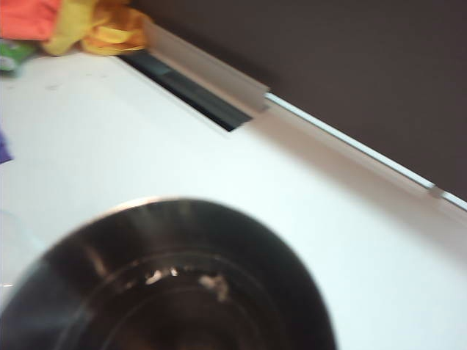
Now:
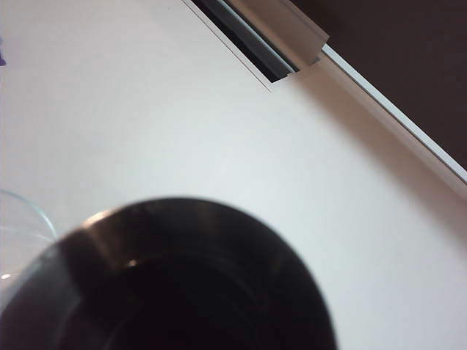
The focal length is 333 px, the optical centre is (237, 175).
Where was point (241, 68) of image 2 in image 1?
[204, 126]
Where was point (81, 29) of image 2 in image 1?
[72, 123]
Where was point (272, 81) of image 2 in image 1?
[229, 130]
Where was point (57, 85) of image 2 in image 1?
[56, 167]
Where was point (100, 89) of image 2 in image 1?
[89, 163]
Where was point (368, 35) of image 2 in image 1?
[297, 80]
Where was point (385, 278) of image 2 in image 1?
[345, 270]
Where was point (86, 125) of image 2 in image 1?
[79, 192]
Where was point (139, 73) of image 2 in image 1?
[120, 146]
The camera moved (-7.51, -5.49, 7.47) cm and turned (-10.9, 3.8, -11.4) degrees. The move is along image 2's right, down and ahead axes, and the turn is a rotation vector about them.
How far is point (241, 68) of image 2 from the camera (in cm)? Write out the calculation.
Same point in image 1: (204, 126)
Lens distortion: small
With the camera's turn undone = (204, 126) rotated by (10.9, -3.8, 11.4) degrees = (197, 50)
Disparity in x = 197 - 241 = -44 px
Pixels from centre = 197 - 237 = -40 px
Depth = (focal length * move right - pixels from centre * move ahead) / disparity = (333 * (-7.51) - (-40) * 7.47) / (-44) = (-2500.83 - (-298.8)) / (-44) = -2202.03 / (-44) = 50.0 cm
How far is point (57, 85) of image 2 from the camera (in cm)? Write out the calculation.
Same point in image 1: (56, 167)
Lens distortion: small
With the camera's turn undone = (56, 167) rotated by (10.9, -3.8, 11.4) degrees = (32, 60)
Disparity in x = 32 - 57 = -25 px
Pixels from centre = 32 - 237 = -205 px
Depth = (focal length * move right - pixels from centre * move ahead) / disparity = (333 * (-7.51) - (-205) * 7.47) / (-25) = (-2500.83 - (-1531.35)) / (-25) = -969.48 / (-25) = 38.8 cm
